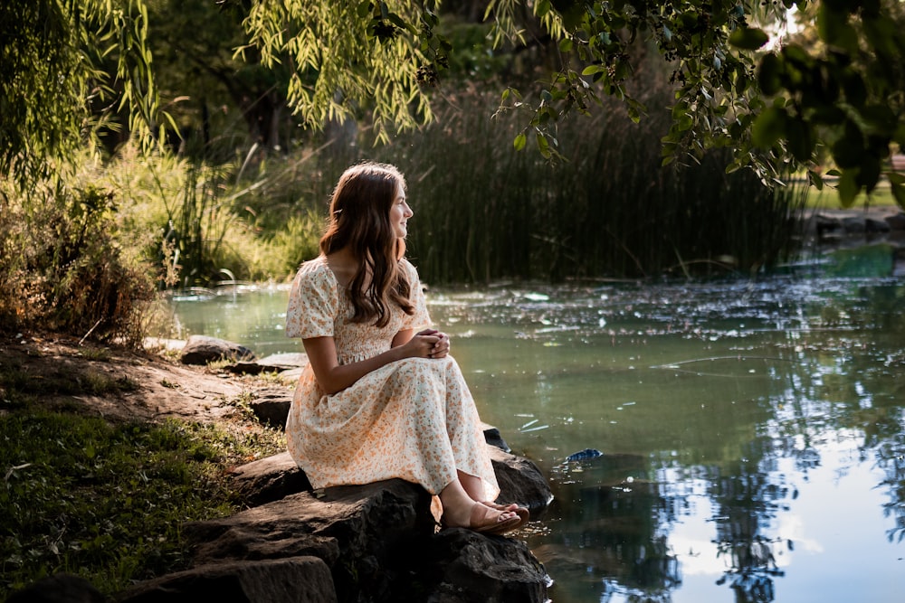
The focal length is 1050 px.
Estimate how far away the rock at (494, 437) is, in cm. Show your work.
Edges: (482, 422), (510, 452)
Physical size: about 15.3 cm
Size in pixels = sqrt((510 - 482)^2 + (452 - 422)^2) = 41 px
Depth = focal length * physical size / size in pixels = 1050 * 15.3 / 41 = 391.8 cm
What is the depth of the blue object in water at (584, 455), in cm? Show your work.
Edges: (565, 459), (602, 452)
Physical size: about 14.6 cm
Size in pixels = sqrt((602 - 565)^2 + (459 - 452)^2) = 38 px
Depth = focal length * physical size / size in pixels = 1050 * 14.6 / 38 = 403.4 cm
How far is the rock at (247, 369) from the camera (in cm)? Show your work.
Edges: (224, 368), (275, 368)
Physical size: about 24.4 cm
Size in pixels = 275 - 224 = 51 px
Depth = focal length * physical size / size in pixels = 1050 * 24.4 / 51 = 502.4 cm
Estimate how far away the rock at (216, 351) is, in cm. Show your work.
Edges: (180, 354), (253, 354)
Physical size: about 36.3 cm
Size in pixels = 253 - 180 = 73 px
Depth = focal length * physical size / size in pixels = 1050 * 36.3 / 73 = 522.1 cm
